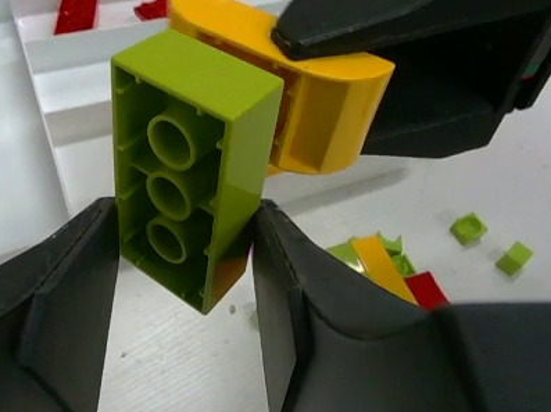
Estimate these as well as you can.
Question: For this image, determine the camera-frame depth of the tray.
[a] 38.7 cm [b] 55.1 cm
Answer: a

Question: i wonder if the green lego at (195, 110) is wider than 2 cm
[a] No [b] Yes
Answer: b

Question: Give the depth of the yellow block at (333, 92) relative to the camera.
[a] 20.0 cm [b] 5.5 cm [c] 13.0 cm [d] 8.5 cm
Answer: c

